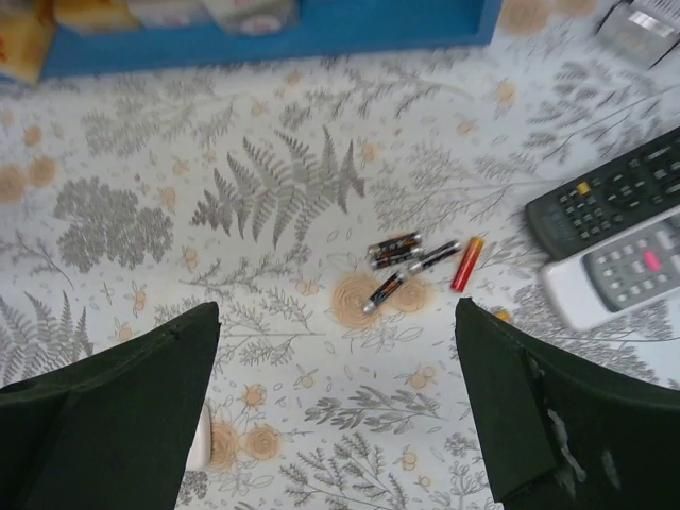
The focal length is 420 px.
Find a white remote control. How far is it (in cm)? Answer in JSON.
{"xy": [629, 271], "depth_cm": 28.6}
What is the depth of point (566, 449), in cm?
7.7
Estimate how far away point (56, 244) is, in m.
0.392
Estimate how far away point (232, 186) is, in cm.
36.3
